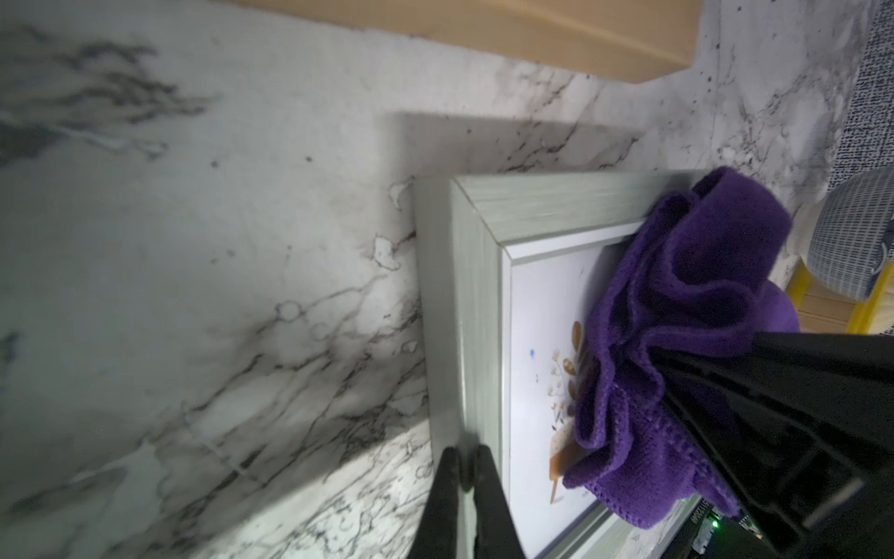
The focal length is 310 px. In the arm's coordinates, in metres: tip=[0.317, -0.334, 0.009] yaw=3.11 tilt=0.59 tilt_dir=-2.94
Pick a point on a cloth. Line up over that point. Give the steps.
Cloth: at (687, 310)
Going straight down, the gripper lands at: (433, 430)
Error right in the picture ≈ 0.080 m
Error up in the picture ≈ 0.035 m
Picture right, in the arm's axes = (cos(yaw), sin(yaw)) = (cos(3.11), sin(3.11)) = (-1.000, 0.032)
Picture up, in the arm's axes = (-sin(yaw), cos(yaw)) = (-0.032, -1.000)
Move = error right × picture right + error up × picture up = 0.080 × (-1.000, 0.032) + 0.035 × (-0.032, -1.000) = (-0.081, -0.032) m
New position = tip + move = (0.317, -0.334) + (-0.081, -0.032) = (0.236, -0.366) m
Length of the move = √((-0.081)² + (-0.032)²) = 0.087 m
Already lined up (within 0.02 m)? 0.087 ≥ 0.02, so no
